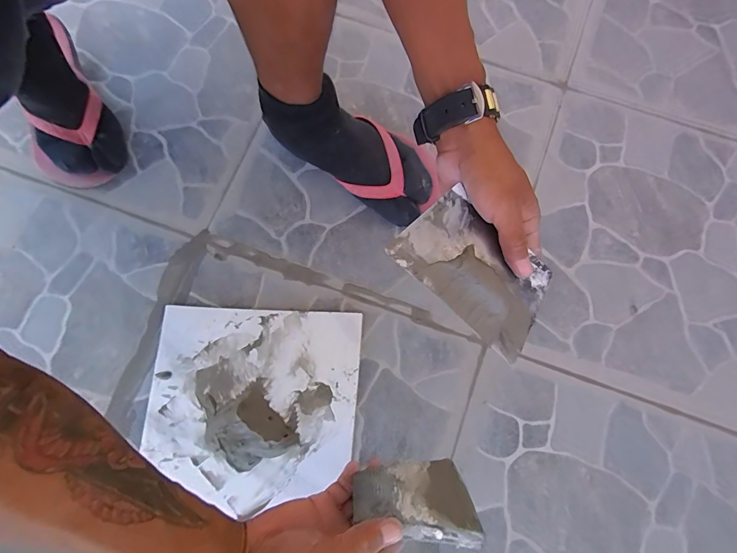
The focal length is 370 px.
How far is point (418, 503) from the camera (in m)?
0.328
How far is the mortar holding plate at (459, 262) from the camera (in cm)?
30.9
